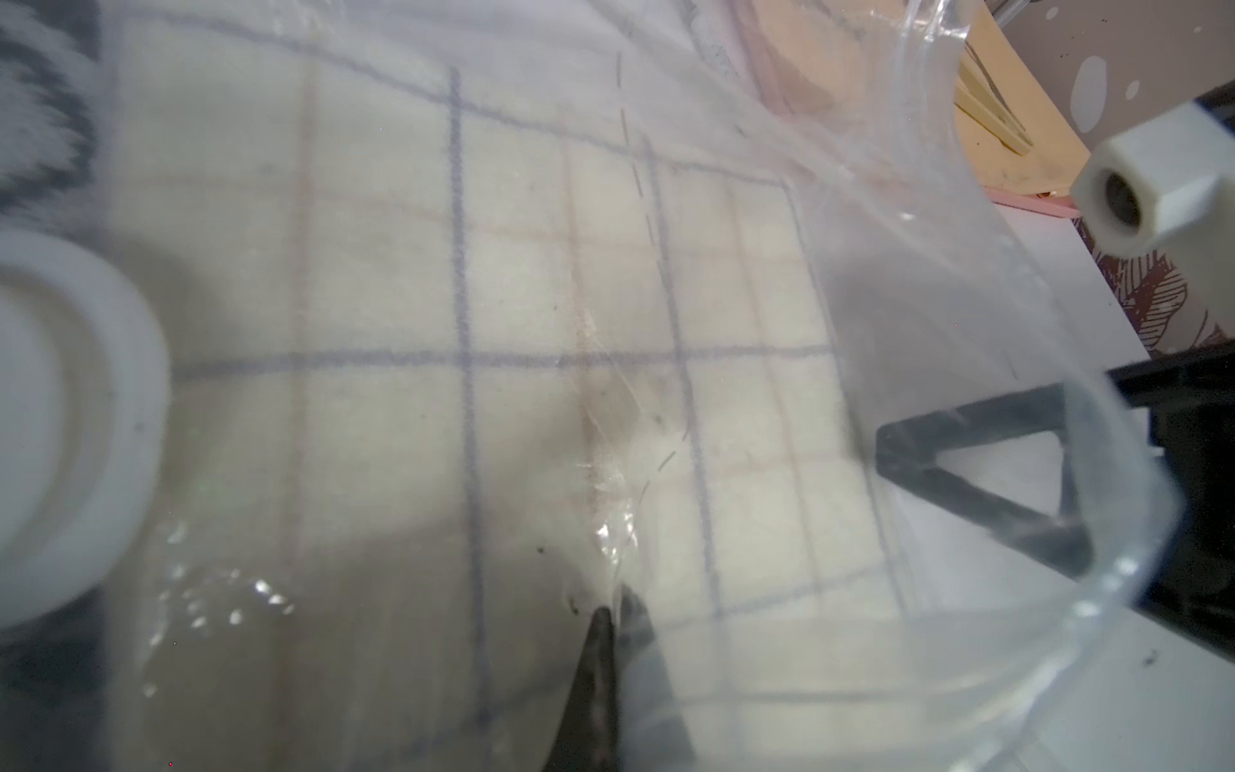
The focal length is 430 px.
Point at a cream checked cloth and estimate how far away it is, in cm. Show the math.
Position in the image: (486, 307)
Edges: (174, 386), (837, 378)
Apparent size = sqrt((837 - 174)^2 + (386 - 378)^2) = 663 px
True size ≈ 17.1 cm
Depth = focal length * true size / apparent size = 430 * 17.1 / 663 = 11.1 cm
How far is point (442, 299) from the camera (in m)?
0.099
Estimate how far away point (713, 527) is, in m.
0.116
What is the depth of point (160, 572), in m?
0.067
